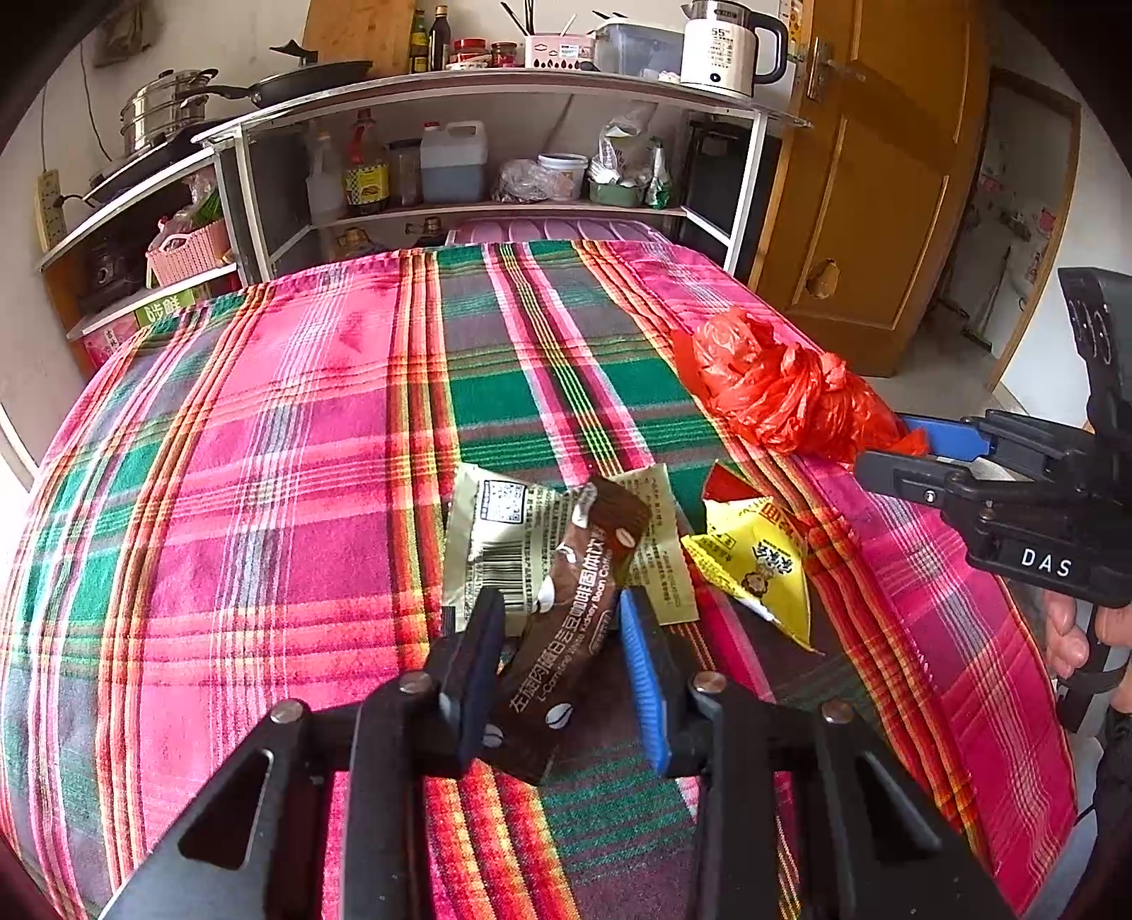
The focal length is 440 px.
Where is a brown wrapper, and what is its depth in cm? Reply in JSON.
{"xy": [536, 691], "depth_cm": 10.1}
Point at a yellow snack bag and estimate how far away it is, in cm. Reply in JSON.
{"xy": [752, 550], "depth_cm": 11.8}
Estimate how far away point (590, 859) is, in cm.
8.1
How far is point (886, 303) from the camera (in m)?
0.99
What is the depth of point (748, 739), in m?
0.06
